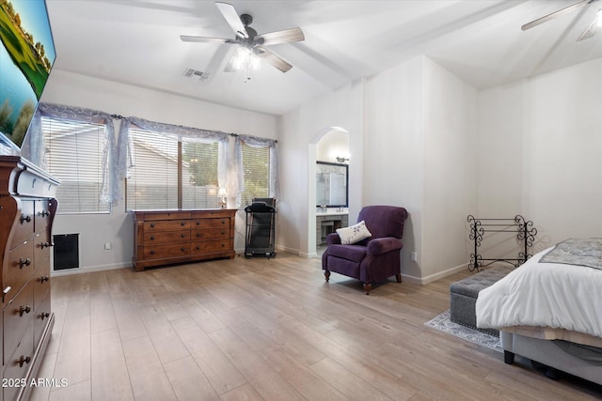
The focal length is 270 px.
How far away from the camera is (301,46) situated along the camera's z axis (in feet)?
10.9

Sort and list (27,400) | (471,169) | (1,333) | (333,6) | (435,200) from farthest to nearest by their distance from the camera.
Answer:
(471,169) > (435,200) > (333,6) > (27,400) > (1,333)

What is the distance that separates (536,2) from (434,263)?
304 centimetres

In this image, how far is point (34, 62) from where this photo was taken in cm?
195

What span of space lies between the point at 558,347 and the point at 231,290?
2.95 meters

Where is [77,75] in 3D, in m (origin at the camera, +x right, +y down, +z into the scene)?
(-3.37, -1.88, 4.05)

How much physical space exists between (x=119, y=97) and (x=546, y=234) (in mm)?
6945

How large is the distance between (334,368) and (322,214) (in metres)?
4.33

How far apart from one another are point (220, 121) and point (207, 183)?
128cm

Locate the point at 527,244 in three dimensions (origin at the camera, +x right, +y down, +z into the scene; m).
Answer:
(3.48, 0.68, 4.14)

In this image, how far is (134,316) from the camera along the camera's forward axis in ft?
8.50

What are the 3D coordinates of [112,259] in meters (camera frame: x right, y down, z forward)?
(-3.04, 0.95, 4.33)

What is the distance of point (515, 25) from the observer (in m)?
2.88

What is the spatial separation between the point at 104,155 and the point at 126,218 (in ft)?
3.46

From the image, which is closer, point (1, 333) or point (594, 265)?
point (1, 333)

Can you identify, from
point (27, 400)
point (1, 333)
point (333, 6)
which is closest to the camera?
point (1, 333)

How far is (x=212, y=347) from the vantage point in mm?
2057

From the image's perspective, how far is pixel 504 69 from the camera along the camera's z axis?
3.88 metres

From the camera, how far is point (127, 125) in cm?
441

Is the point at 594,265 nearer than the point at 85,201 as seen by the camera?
Yes

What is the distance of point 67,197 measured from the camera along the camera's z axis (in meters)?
4.07

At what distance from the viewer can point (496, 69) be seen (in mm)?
3885

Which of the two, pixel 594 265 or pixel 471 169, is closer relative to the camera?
pixel 594 265
